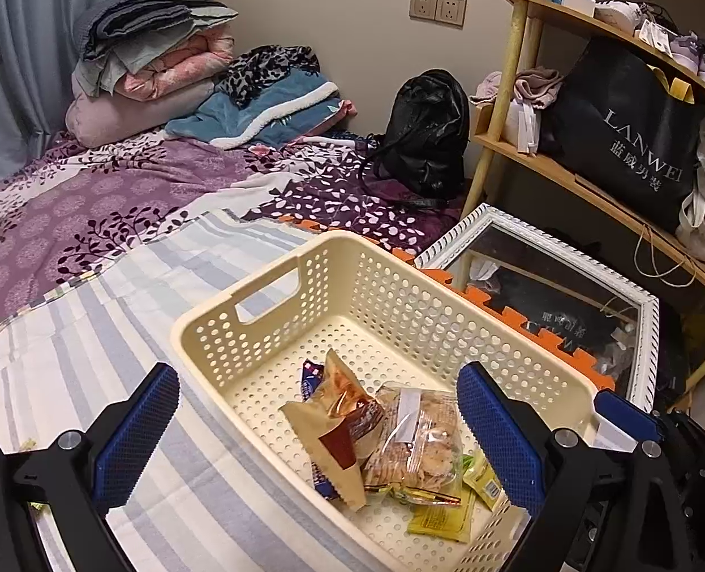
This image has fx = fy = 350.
Operator: Where along the depth axis is point x=93, y=133, counting from the camera? [cm]
Robot: 85.0
Operator: Please report the distance between the lens and point x=573, y=225. [cm]
Robot: 81.7
Operator: How far is point x=430, y=384 from point x=573, y=225? [cm]
Robot: 77.0
Operator: Which one is closer up, point x=440, y=272 or point x=258, y=82?
Robot: point x=440, y=272
